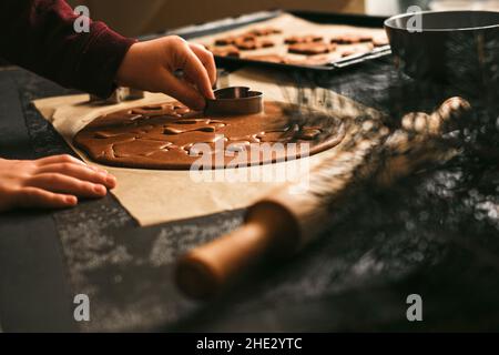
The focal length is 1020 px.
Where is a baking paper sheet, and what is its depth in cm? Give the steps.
Position in the image: (297, 29)
Opposite edges: (193, 40), (384, 36)
Size in pixels = √((384 − 193)² + (40 − 36)²) = 191 px
Actual size ≈ 30.8 cm
Distance = focal length × actual size ÷ size in pixels = 1020 × 30.8 ÷ 191 = 164.5 cm
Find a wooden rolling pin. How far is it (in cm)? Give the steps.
Position in the image: (319, 200)
Opposite edges: (180, 286), (466, 102)
Size in pixels = √((466 − 180)² + (286 − 102)²) = 340 px
Actual size ≈ 26.3 cm
Distance = focal length × actual size ÷ size in pixels = 1020 × 26.3 ÷ 340 = 78.9 cm
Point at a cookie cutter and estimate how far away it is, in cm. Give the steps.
Position in the image: (234, 102)
Opposite edges: (206, 104), (262, 99)
Size in pixels = √((262 − 206)² + (104 − 99)²) = 56 px
Actual size ≈ 6.2 cm
Distance = focal length × actual size ÷ size in pixels = 1020 × 6.2 ÷ 56 = 112.9 cm
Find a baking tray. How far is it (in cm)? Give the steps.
Position in the image: (271, 14)
Opposite edges: (142, 37), (388, 46)
Size in pixels = √((388 − 142)² + (46 − 37)²) = 246 px
Actual size ≈ 39.1 cm
Distance = focal length × actual size ÷ size in pixels = 1020 × 39.1 ÷ 246 = 162.1 cm
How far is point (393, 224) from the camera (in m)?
0.783
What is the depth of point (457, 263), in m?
0.771
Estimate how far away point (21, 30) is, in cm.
119.1
